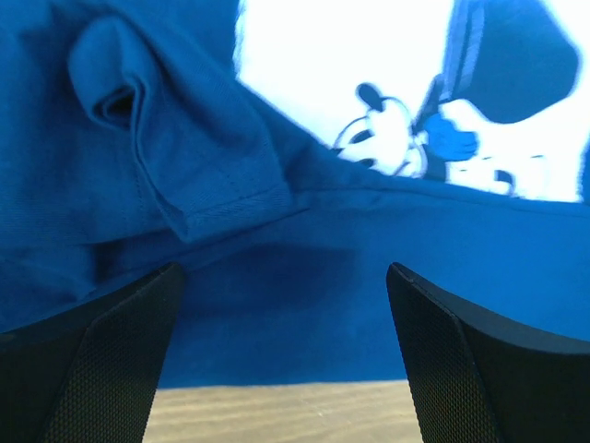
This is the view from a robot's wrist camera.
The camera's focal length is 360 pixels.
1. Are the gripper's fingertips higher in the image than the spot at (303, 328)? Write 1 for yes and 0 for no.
1
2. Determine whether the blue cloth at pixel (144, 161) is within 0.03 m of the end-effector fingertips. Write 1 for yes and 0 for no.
0
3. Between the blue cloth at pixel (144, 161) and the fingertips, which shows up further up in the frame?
the blue cloth at pixel (144, 161)
